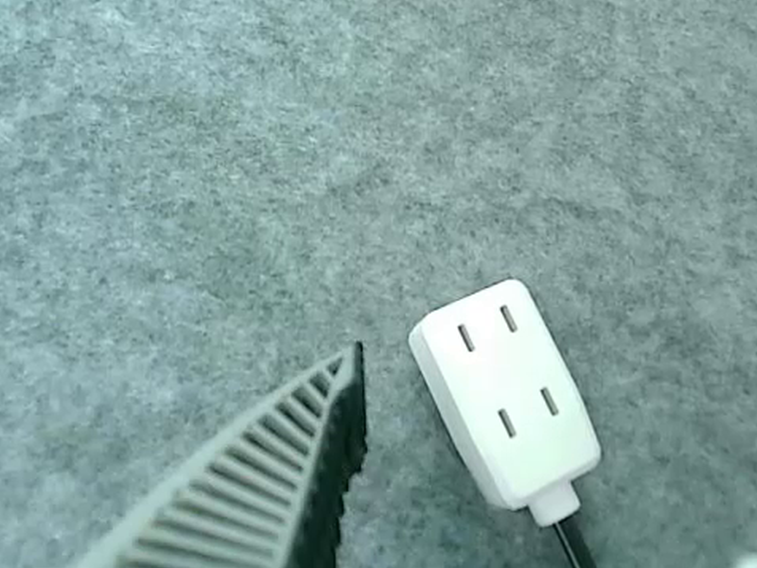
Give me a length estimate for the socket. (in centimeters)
5cm.
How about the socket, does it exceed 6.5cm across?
No.
